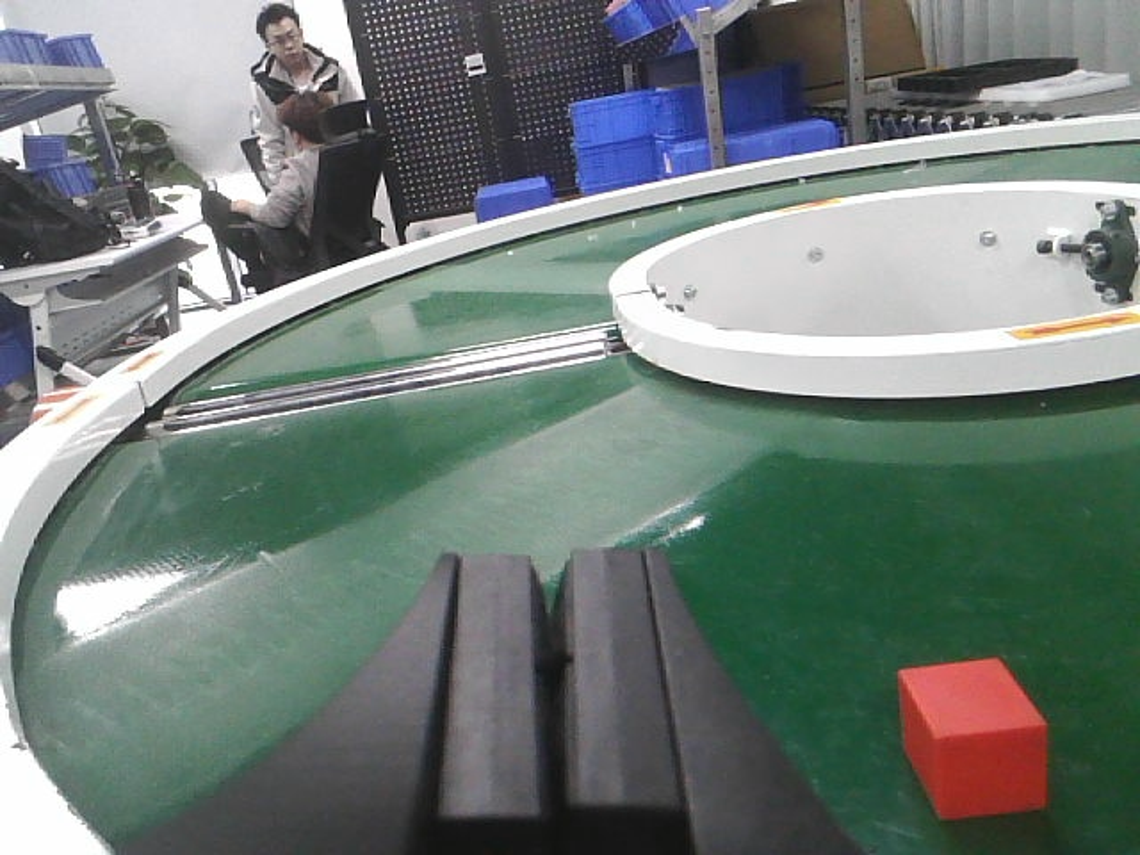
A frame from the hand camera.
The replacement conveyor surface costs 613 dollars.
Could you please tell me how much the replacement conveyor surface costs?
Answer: The replacement conveyor surface costs 613 dollars.
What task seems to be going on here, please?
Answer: Picking a block off a conveyor
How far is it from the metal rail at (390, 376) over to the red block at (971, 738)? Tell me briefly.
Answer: It comes to 691mm.
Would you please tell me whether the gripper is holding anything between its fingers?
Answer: No, it's empty.
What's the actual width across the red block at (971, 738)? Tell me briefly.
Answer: Something like 49mm.
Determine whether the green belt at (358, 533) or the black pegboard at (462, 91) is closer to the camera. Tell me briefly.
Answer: That would be the green belt.
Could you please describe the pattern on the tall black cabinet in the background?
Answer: It is covered with a regular grid of small holes.
